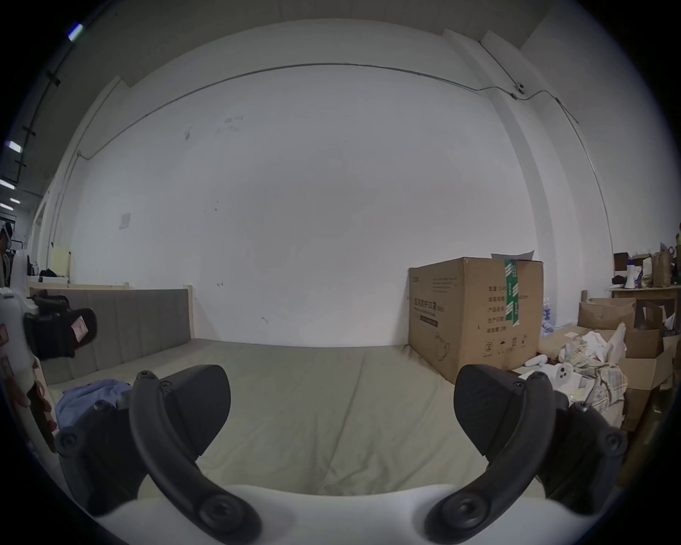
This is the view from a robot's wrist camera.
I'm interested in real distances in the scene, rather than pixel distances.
Can you estimate how far the spot at (329, 176) is from the spot at (461, 197)? Tell me briefly. Answer: Straight-line distance, the spot at (461, 197) to the spot at (329, 176): 102cm.
How far away does the spot at (445, 192) sit from the point where this was shot? Use a full sentence. Answer: The distance from the camera to the spot at (445, 192) is 131cm.
nearer the camera? the spot at (329, 176) or the spot at (404, 380)
Use a full sentence. Answer: Between the spot at (329, 176) and the spot at (404, 380), the lens is nearest to the spot at (404, 380).
the depth at the spot at (461, 197)? Tell me briefly. Answer: Measured from the camera, the spot at (461, 197) is 131cm away.
What is the true 3D distance from the spot at (404, 380) to the spot at (312, 448)? Use a full sentence. Answer: distance from the spot at (404, 380) to the spot at (312, 448) is roughly 49cm
At what distance from the camera does the spot at (198, 326) appear? Use a full sentence. Answer: From the viewpoint of this photo, the spot at (198, 326) is 120cm away.
Depth-wise, which is further back, the spot at (312, 448) or the spot at (320, 114)? Use a full sentence. Answer: For the spot at (312, 448) versus the spot at (320, 114), the deeper object is the spot at (320, 114).
How long would a straight line from the spot at (445, 192) to the spot at (320, 114) be? Use a full sentence. Answer: The straight-line distance between the spot at (445, 192) and the spot at (320, 114) is 119cm.
